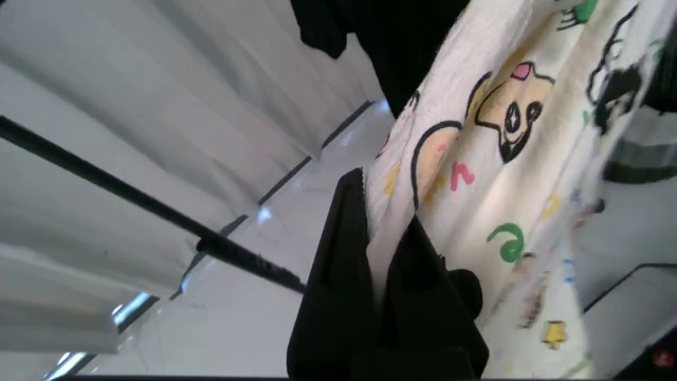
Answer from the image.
the spot at pixel 120,118 depth - 3.8ft
line length the spot at pixel 51,304 to the spot at pixel 344,119 - 4.9ft
the spot at pixel 344,119 distance from viewpoint - 5.3ft
spatial distance the spot at pixel 120,118 to the spot at pixel 170,332 - 3.2ft
the spot at pixel 170,332 camera range - 5.1ft
depth to the spot at pixel 279,137 - 5.0ft
